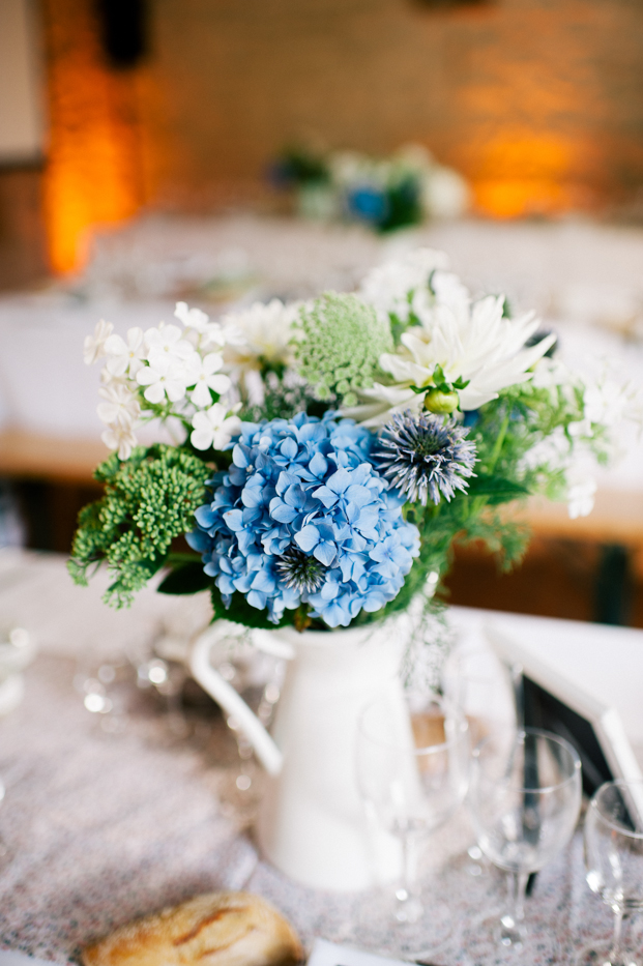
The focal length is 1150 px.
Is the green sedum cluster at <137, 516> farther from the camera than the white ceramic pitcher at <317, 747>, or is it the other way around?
white ceramic pitcher
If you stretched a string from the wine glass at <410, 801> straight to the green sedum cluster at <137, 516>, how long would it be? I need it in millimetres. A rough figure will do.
292
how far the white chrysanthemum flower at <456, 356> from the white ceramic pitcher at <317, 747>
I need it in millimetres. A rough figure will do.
306
